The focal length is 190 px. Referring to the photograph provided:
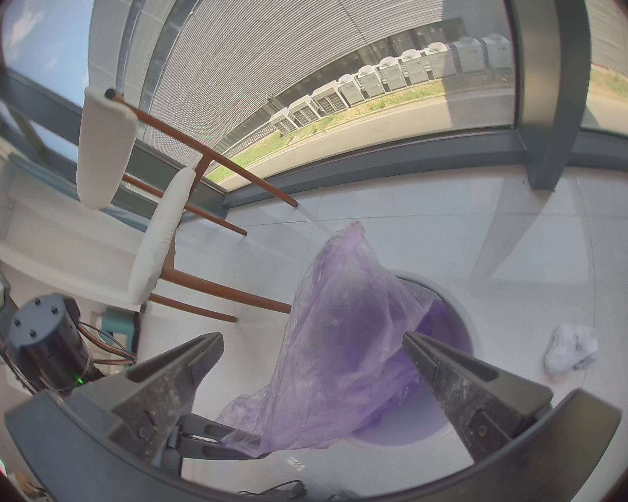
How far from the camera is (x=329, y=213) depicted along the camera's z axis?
2.123ft

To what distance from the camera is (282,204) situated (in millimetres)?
838

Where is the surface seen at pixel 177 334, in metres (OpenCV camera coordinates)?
(-1.064, 0.661, 1.250)

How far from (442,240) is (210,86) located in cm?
79.4

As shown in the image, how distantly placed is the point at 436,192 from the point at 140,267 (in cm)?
68.5

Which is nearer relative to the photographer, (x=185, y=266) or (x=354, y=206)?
(x=354, y=206)

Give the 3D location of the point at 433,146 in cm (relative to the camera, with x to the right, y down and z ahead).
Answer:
(32.0, -27.5, 42.2)

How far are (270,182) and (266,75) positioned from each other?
1.597ft

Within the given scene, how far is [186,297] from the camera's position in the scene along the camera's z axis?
1277 millimetres

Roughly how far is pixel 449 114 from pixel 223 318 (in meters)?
1.062

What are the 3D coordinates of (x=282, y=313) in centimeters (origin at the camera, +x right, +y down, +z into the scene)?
(-10.8, 21.6, 64.6)

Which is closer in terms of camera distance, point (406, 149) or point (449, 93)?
point (449, 93)

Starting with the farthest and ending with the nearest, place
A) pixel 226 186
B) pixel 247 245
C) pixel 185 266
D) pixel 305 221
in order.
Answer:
1. pixel 185 266
2. pixel 226 186
3. pixel 247 245
4. pixel 305 221

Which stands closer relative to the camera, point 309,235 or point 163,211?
point 163,211

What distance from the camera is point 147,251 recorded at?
11.61 inches

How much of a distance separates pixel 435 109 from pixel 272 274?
753 millimetres

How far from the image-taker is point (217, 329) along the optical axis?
2.936 feet

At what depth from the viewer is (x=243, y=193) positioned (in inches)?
39.93

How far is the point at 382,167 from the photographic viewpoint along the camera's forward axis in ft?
1.697

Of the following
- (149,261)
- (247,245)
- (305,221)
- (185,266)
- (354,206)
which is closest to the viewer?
(149,261)

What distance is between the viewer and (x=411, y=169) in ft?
1.584

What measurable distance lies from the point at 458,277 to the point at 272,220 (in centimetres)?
72.3

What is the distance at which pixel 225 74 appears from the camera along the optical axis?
400 mm
